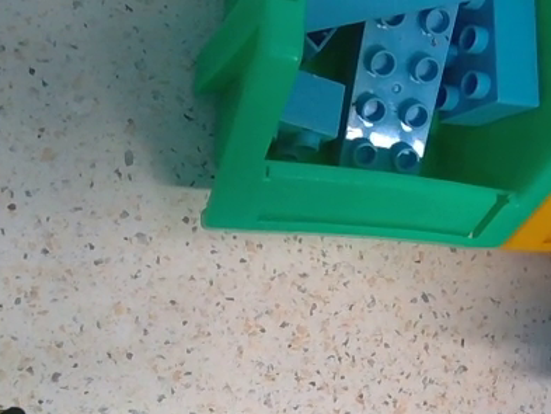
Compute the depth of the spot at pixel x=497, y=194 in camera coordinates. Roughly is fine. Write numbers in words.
Twenty centimetres

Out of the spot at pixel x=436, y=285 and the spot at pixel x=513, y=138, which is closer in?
The spot at pixel x=513, y=138

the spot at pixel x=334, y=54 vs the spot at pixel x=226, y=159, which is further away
The spot at pixel x=334, y=54

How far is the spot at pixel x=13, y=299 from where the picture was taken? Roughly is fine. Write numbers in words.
Eighteen centimetres

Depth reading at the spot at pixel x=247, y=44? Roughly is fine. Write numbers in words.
Fifteen centimetres

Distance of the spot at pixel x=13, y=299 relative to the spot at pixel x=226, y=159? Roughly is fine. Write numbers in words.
Nine centimetres

